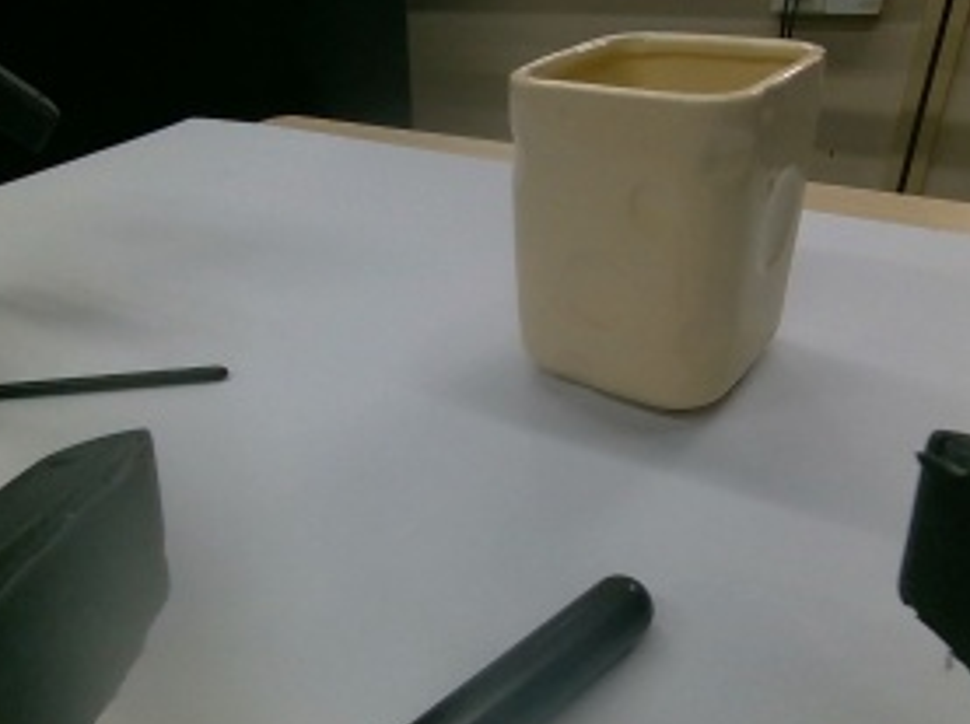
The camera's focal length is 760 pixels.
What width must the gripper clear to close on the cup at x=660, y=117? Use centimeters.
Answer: 9.5 centimeters.
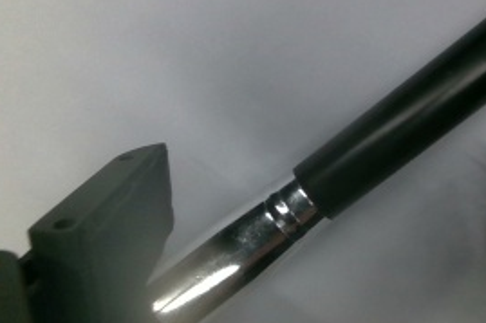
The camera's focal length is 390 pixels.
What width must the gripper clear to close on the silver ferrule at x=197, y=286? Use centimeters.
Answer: 1.5 centimeters.
